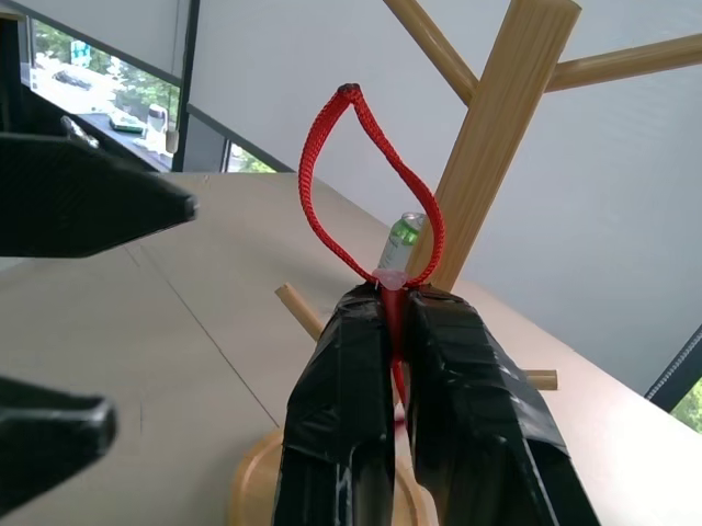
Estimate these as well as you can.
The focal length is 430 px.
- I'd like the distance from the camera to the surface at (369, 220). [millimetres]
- Approx. 708 mm.
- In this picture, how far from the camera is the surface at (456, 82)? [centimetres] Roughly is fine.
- Approx. 16 cm.
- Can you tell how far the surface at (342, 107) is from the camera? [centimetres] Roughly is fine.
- Approx. 8 cm.
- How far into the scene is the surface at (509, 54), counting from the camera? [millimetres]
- Approx. 135 mm.
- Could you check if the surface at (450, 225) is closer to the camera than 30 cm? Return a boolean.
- True
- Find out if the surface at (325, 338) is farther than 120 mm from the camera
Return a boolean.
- False
